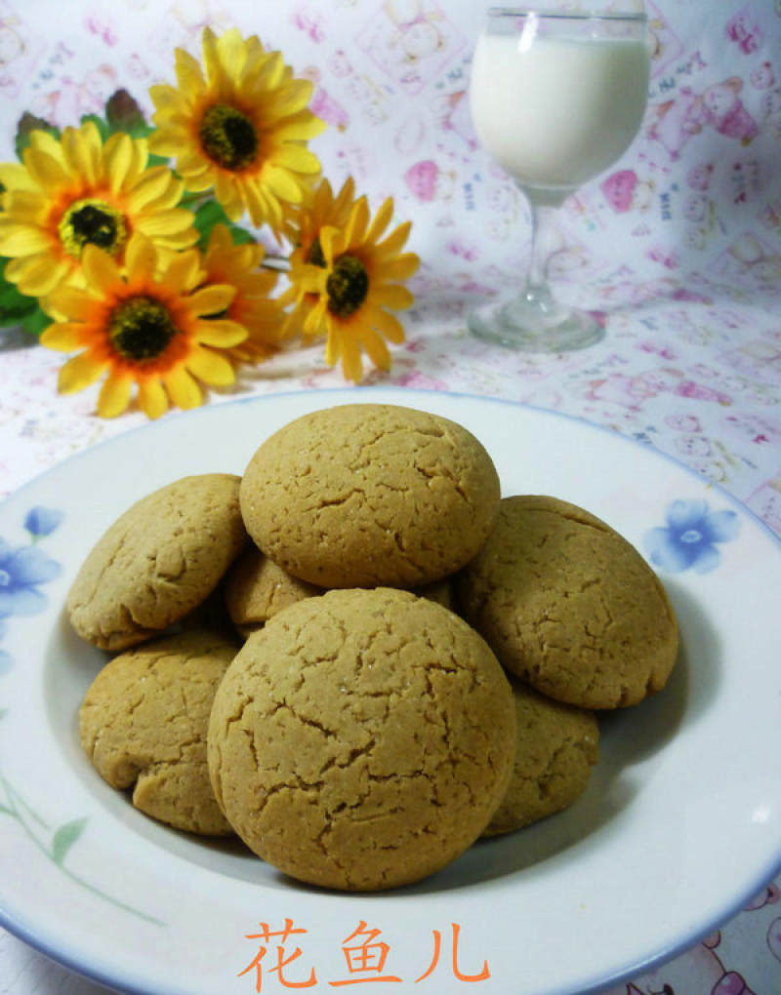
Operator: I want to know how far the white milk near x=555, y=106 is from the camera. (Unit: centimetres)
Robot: 48.9
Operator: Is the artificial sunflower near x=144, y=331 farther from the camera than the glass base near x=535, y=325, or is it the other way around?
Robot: glass base
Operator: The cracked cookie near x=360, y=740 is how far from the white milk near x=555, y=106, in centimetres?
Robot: 28.8
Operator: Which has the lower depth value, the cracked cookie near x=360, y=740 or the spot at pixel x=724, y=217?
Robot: cracked cookie near x=360, y=740
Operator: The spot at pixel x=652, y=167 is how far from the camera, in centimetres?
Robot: 60.4
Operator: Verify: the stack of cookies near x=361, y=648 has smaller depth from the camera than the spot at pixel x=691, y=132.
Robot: yes
